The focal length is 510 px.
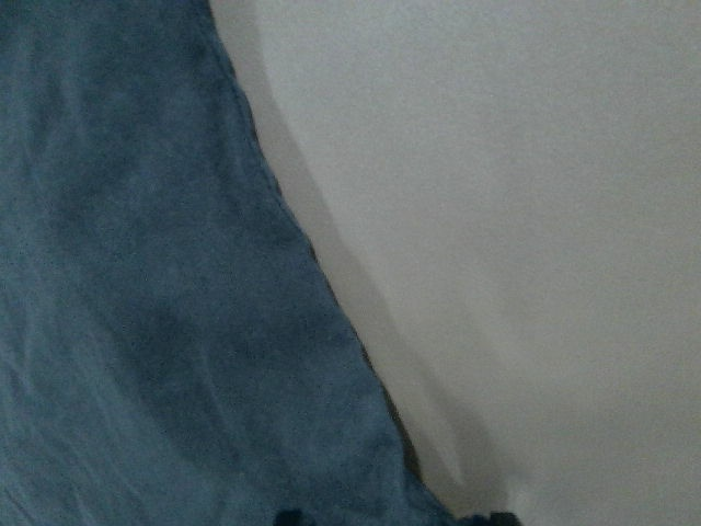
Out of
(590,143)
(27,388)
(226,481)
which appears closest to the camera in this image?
(590,143)

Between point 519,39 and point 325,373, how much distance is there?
107 millimetres

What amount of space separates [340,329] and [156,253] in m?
0.07

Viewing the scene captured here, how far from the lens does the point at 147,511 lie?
19.0cm

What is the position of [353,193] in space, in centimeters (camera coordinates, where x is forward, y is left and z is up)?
(14.6, 0.0, 2.0)

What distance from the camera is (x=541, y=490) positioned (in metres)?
0.14

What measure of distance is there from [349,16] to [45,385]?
6.90 inches

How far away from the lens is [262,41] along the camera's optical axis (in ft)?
0.48

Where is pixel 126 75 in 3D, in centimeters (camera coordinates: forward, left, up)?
(15.6, 6.9, 5.7)

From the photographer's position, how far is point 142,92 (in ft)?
0.51

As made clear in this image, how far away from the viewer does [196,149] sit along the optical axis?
15.5cm

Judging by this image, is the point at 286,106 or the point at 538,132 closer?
the point at 538,132

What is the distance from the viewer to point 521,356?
13.9 cm

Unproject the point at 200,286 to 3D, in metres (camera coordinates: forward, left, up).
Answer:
(0.163, 0.049, -0.008)

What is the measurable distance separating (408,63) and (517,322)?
76 millimetres

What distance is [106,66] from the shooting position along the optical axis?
6.18 inches

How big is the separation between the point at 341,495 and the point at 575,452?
2.78 inches

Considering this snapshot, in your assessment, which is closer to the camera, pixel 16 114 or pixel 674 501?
pixel 674 501

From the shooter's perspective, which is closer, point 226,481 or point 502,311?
point 502,311

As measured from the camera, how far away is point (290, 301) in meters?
0.16

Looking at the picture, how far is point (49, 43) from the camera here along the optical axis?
16.1 cm

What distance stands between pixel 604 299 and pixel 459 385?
45 millimetres

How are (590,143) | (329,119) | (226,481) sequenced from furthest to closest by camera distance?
(226,481) → (329,119) → (590,143)
